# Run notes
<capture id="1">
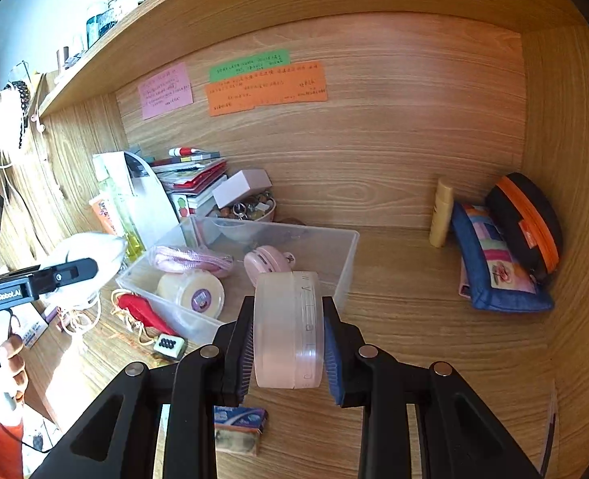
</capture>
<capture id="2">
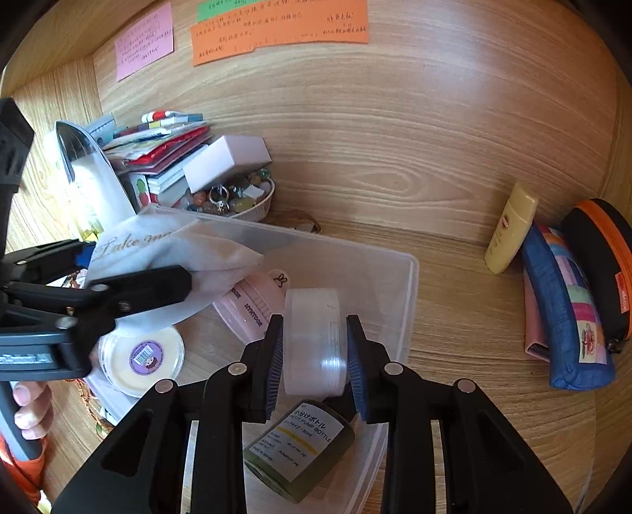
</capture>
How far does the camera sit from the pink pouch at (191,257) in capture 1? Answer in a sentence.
The camera sees the pink pouch at (191,257) in capture 1 at a depth of 0.27 m.
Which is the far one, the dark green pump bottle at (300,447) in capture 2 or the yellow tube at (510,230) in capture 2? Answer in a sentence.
Of the pair the dark green pump bottle at (300,447) in capture 2 and the yellow tube at (510,230) in capture 2, the one farther out is the yellow tube.
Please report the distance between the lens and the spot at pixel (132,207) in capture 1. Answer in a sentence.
Measured from the camera, the spot at pixel (132,207) in capture 1 is 0.40 m away.
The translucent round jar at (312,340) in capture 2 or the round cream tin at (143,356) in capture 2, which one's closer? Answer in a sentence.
Comparing the round cream tin at (143,356) in capture 2 with the translucent round jar at (312,340) in capture 2, the nearer to the camera is the translucent round jar.
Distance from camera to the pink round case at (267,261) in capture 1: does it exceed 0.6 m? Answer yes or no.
no
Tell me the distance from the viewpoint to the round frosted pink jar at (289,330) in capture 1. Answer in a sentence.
From the lens, the round frosted pink jar at (289,330) in capture 1 is about 0.10 m away.
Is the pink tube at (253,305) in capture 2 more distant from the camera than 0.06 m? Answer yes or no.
yes
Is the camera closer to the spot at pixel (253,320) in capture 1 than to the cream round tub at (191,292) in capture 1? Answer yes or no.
yes
